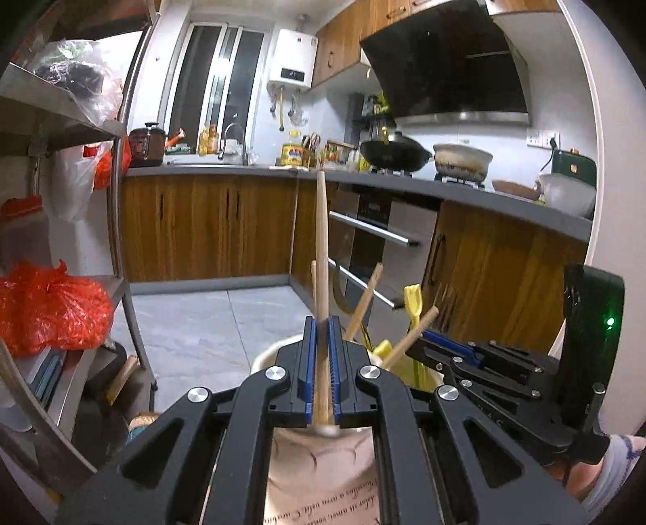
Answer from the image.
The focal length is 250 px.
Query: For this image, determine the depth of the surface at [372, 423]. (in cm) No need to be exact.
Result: 7cm
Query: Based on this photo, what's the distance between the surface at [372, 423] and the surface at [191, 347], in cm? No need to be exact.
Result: 115cm
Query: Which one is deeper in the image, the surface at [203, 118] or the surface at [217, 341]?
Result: the surface at [203, 118]
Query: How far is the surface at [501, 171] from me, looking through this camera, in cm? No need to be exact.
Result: 86cm
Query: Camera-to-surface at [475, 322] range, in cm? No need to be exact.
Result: 53cm
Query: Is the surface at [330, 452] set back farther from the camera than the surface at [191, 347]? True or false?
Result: false
